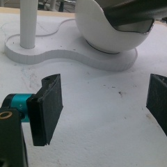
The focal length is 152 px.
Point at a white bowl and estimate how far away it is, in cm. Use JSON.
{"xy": [108, 33], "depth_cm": 22.5}
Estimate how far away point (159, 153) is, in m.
0.174
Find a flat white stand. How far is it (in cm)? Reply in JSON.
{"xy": [65, 51], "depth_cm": 24.3}
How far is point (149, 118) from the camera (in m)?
0.211
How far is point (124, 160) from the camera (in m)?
0.155
